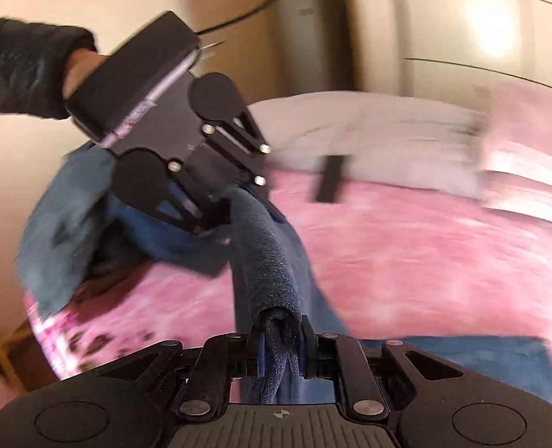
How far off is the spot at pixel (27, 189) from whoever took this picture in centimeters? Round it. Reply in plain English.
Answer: The photo places the spot at pixel (27, 189) at a depth of 120 cm.
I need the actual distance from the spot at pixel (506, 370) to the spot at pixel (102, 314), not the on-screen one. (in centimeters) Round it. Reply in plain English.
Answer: The spot at pixel (506, 370) and the spot at pixel (102, 314) sit about 75 cm from each other.
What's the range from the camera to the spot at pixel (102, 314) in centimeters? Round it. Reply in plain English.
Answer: Relative to the camera, the spot at pixel (102, 314) sits at a depth of 54 cm.
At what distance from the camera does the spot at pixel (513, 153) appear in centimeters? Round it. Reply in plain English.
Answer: The spot at pixel (513, 153) appears at a camera distance of 53 cm.
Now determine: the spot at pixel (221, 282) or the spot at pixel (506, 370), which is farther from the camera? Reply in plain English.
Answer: Of the pair the spot at pixel (221, 282) and the spot at pixel (506, 370), the one farther out is the spot at pixel (221, 282).
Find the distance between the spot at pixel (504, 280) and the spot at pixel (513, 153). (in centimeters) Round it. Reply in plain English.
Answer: The straight-line distance between the spot at pixel (504, 280) and the spot at pixel (513, 153) is 33 cm.
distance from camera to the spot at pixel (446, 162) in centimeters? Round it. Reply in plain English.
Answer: Measured from the camera, the spot at pixel (446, 162) is 69 cm away.
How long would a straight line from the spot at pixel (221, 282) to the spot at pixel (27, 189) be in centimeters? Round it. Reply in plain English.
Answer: Taking depth into account, the spot at pixel (221, 282) and the spot at pixel (27, 189) are 143 cm apart.
